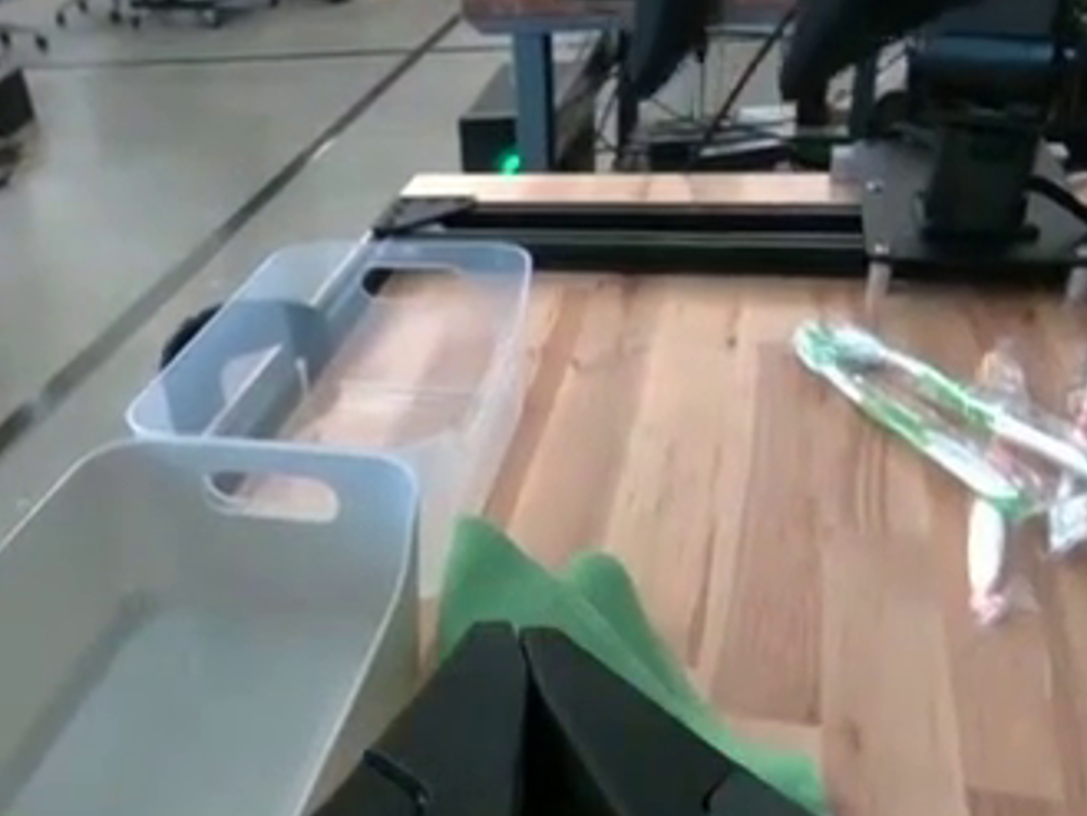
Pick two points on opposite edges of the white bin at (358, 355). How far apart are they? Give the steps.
Real size ≈ 16.6 cm
Opposite edges: (239, 292), (508, 441)
Size in pixels = √((508 - 239)² + (441 - 292)²) = 308 px
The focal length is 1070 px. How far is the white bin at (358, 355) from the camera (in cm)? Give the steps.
Depth = focal length × real size / size in pixels = 1070 × 16.6 / 308 = 57.7 cm
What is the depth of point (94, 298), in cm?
303.5
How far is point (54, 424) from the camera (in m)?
2.446
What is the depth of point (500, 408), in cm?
53.7
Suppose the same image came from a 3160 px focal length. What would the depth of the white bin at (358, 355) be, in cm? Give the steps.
Depth = focal length × real size / size in pixels = 3160 × 16.6 / 308 = 170.3 cm
